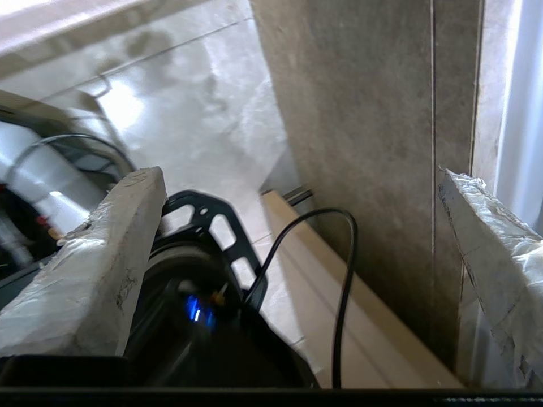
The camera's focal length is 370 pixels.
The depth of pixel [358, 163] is 0.675 m.
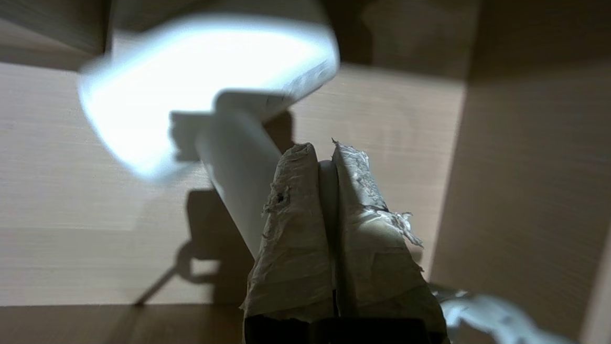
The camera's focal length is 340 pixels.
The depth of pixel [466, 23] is 0.240 m.
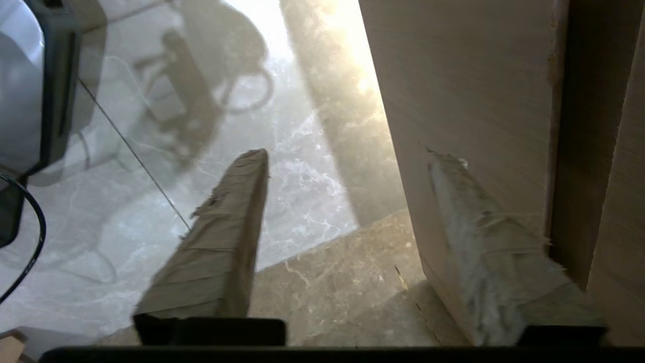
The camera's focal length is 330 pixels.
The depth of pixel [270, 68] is 0.541 m.
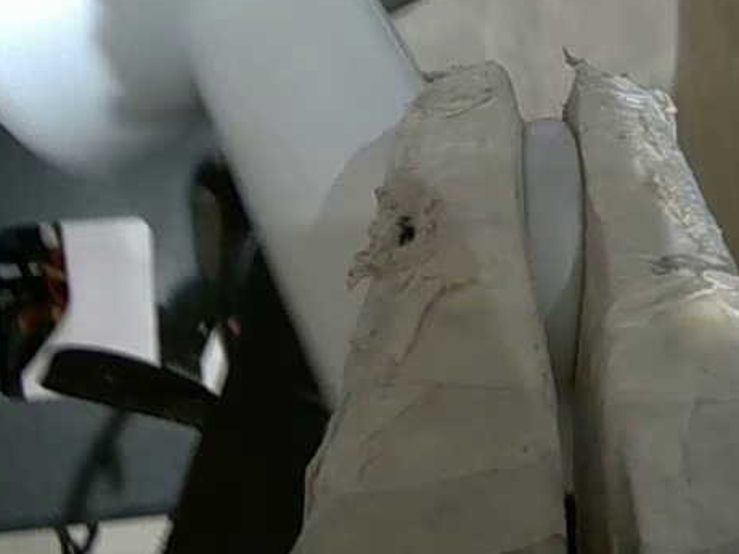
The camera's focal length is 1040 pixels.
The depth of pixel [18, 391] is 0.375 m.
